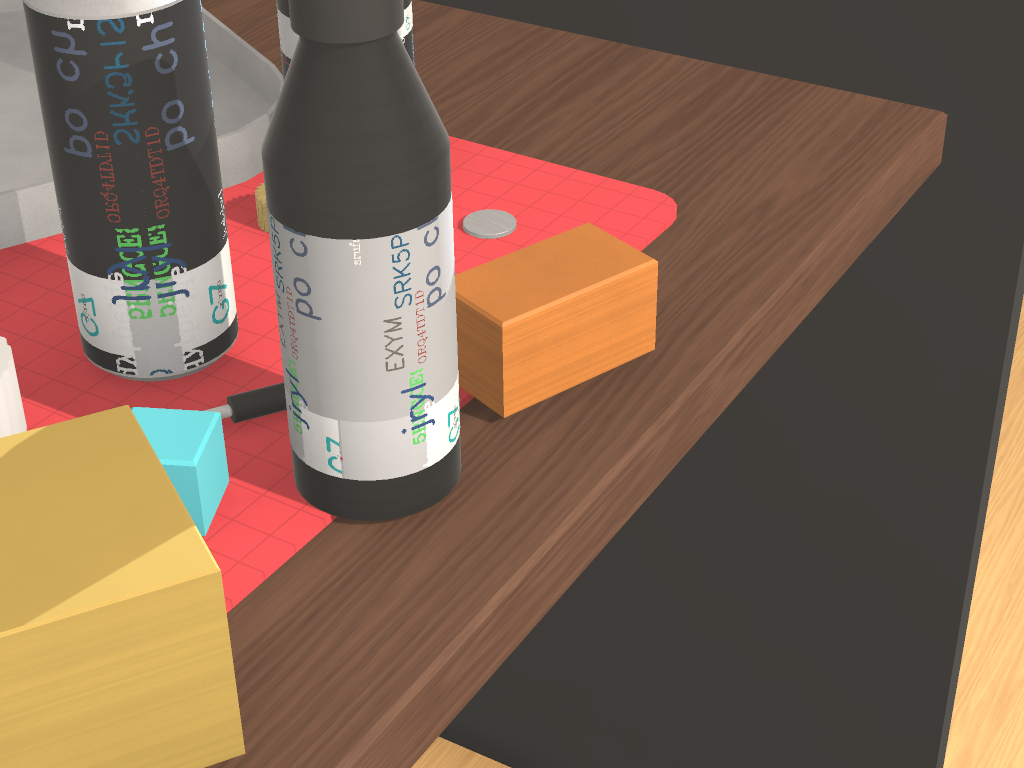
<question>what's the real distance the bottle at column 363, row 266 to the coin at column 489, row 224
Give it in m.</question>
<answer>Roughly 0.203 m.</answer>
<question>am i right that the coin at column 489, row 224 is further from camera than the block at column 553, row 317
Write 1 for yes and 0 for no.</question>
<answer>1</answer>
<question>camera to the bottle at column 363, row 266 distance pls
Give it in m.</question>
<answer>Roughly 0.475 m.</answer>
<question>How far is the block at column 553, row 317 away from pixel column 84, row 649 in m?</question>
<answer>Roughly 0.209 m.</answer>
